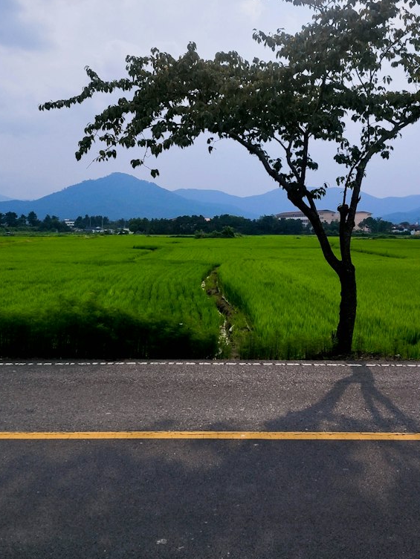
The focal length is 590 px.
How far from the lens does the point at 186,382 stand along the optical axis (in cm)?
706

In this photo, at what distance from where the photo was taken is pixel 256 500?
4.18 metres

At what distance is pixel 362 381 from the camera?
713cm

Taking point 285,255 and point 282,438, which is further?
point 285,255

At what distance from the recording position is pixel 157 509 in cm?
403

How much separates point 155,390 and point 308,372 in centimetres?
201

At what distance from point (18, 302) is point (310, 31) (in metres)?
11.5

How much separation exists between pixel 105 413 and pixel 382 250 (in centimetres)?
4134

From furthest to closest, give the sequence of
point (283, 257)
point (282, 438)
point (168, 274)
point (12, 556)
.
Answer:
1. point (283, 257)
2. point (168, 274)
3. point (282, 438)
4. point (12, 556)

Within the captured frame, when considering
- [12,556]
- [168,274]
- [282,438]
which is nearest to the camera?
[12,556]

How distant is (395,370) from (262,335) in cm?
293

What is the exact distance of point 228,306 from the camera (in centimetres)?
1735

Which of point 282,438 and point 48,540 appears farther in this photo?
point 282,438

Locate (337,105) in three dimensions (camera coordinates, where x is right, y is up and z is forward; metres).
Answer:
(1.84, 2.51, 8.34)

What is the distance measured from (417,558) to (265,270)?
22086mm

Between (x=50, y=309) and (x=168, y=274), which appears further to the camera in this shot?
(x=168, y=274)

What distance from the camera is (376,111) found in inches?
333

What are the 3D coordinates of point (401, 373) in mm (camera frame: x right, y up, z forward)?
(2407, -1159, 7575)

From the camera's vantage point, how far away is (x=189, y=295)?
59.3ft

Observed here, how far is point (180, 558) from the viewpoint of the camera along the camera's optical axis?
11.5 ft

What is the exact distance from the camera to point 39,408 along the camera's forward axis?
6061 millimetres

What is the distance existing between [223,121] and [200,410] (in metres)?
4.34

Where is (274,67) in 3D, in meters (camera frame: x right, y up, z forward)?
(0.95, 3.12, 8.46)
